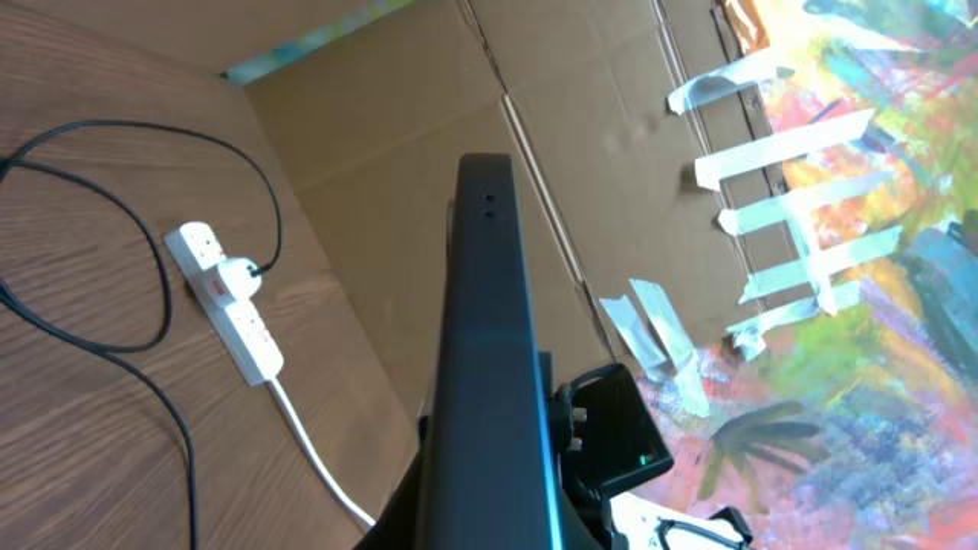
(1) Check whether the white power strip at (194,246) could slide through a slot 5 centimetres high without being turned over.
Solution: yes
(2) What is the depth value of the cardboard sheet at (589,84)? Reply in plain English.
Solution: The cardboard sheet at (589,84) is at a depth of 90.4 centimetres.
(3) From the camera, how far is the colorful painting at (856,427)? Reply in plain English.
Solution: The range from the camera to the colorful painting at (856,427) is 103.2 centimetres.
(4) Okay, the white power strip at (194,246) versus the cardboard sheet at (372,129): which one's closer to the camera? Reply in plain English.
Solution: Measured from the camera, the closer of the white power strip at (194,246) and the cardboard sheet at (372,129) is the white power strip.
